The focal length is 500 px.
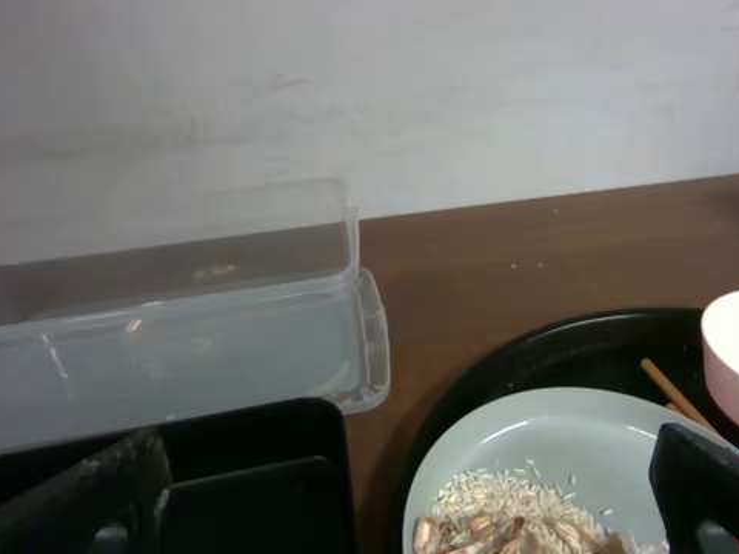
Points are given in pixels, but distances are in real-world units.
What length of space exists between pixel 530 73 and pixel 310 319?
1.385 feet

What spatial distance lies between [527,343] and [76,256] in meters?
0.53

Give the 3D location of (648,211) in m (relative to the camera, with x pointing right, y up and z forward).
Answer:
(0.322, 0.076, 0.548)

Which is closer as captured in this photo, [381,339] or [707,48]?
[381,339]

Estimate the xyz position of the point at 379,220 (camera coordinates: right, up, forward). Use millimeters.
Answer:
(13, 68, 606)

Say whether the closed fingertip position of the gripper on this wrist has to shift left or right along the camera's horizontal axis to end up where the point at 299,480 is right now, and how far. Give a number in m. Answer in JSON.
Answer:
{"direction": "left", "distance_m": 0.048}

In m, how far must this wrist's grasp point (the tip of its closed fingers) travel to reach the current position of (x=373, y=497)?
0.20

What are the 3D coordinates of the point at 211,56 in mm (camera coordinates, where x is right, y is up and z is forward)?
(-164, 232, 540)

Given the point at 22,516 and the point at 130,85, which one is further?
the point at 130,85

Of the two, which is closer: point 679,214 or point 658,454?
point 658,454

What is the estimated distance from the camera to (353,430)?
12.76 inches

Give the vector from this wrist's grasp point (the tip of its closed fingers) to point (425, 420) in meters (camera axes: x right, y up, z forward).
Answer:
(0.025, -0.051, 0.196)

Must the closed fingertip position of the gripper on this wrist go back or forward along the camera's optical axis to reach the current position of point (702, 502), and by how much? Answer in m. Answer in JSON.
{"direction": "back", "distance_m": 0.020}

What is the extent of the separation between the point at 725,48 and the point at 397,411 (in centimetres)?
58.2

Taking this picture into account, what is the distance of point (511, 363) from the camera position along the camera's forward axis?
0.34m

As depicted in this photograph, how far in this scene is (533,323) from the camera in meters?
0.40

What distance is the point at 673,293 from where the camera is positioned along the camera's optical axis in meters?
0.41

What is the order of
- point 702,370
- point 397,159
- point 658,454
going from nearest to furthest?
point 658,454 < point 702,370 < point 397,159

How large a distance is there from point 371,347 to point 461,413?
10.1 centimetres

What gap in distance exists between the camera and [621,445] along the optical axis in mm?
276

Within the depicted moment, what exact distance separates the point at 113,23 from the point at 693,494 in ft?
2.01

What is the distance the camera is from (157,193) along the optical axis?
0.61 metres

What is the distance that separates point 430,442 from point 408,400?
59mm

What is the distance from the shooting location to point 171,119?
571mm

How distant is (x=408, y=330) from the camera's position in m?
0.41

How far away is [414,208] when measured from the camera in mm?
638

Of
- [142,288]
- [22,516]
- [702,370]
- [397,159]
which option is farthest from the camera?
[397,159]
